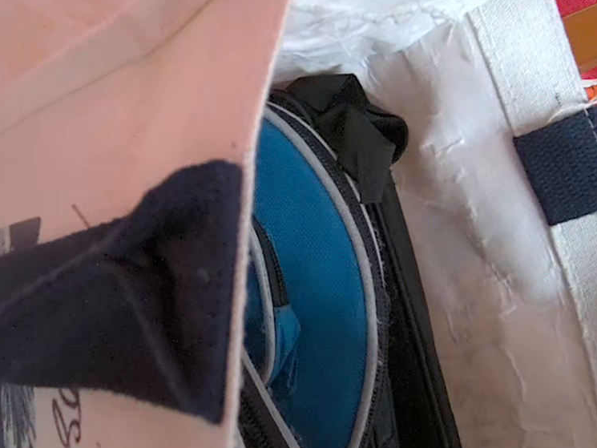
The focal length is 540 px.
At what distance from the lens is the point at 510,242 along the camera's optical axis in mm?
241

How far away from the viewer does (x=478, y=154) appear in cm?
23.8

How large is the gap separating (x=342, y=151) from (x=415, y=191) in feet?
0.15

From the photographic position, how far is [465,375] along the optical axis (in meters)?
0.26

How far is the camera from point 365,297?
19.9 cm

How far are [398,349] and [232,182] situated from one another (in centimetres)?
17.1

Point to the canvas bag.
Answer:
(138, 86)

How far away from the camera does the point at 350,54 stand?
0.22 metres

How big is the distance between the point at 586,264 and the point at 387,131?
0.09 m

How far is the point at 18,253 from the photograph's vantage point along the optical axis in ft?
0.46

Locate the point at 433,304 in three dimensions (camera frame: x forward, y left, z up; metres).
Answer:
(0.257, -0.057, -0.033)

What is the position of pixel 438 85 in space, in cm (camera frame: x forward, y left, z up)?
(23.4, -5.5, 5.4)

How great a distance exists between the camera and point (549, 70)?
0.23 metres

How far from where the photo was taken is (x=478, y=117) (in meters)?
0.23
